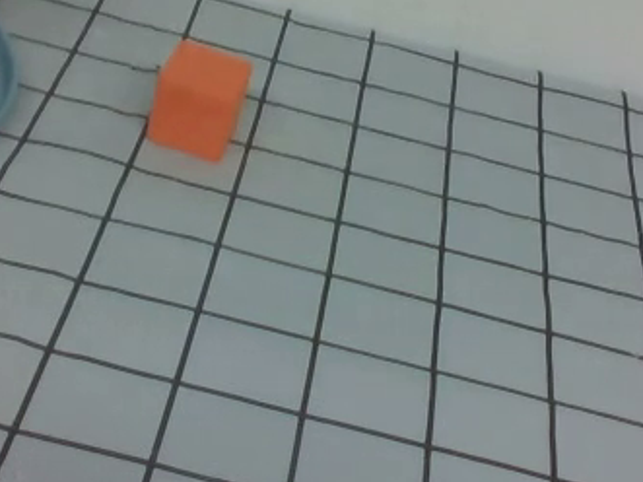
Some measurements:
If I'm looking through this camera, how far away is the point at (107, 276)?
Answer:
Approximately 45cm.
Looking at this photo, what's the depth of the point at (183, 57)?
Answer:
I'd say 52cm.
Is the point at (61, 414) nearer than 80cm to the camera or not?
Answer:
Yes
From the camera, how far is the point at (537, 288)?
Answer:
Roughly 52cm.
